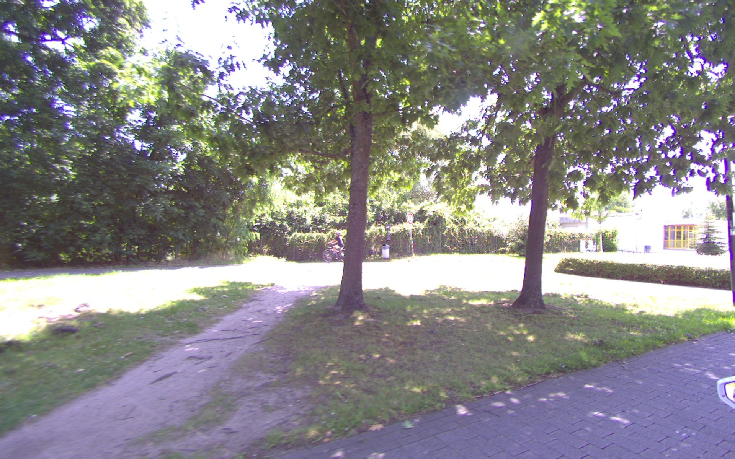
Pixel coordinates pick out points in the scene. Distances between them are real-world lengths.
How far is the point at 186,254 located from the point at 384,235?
10000 millimetres

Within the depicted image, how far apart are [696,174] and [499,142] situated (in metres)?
4.43

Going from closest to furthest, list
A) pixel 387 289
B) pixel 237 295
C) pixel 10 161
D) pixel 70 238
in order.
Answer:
pixel 237 295 → pixel 387 289 → pixel 10 161 → pixel 70 238

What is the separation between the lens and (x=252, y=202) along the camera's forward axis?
55.9 feet

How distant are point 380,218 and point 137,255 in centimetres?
1339

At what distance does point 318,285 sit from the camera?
1008 centimetres

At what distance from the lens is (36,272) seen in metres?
10.3

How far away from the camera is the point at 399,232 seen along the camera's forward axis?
21481mm

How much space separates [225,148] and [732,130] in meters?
9.08

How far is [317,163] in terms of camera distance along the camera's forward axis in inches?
382

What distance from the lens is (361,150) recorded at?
6823 mm

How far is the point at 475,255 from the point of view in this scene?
20.1m

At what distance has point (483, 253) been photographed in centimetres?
2243

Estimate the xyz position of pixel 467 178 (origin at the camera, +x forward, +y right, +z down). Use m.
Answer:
(10.24, 2.65, -1.40)

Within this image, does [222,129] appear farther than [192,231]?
No

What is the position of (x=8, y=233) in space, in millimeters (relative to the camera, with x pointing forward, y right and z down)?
(12053, -11577, 48)

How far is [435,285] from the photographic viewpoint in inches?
397

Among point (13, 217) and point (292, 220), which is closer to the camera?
point (13, 217)

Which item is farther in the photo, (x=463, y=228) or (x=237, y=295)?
(x=463, y=228)

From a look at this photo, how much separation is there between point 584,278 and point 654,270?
2.63 metres

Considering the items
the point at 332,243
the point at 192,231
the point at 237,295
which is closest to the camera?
the point at 237,295

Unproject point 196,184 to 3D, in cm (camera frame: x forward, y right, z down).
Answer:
(1510, -695, -186)

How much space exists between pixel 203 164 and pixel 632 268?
16.2m
